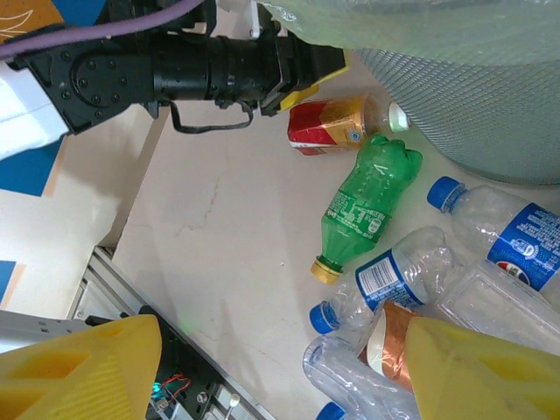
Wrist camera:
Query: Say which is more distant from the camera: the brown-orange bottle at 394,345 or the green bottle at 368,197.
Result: The green bottle
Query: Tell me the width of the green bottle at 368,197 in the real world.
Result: 5.9 cm
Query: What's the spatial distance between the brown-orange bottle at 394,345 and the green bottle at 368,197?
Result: 13.5 cm
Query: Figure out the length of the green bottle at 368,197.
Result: 15.0 cm
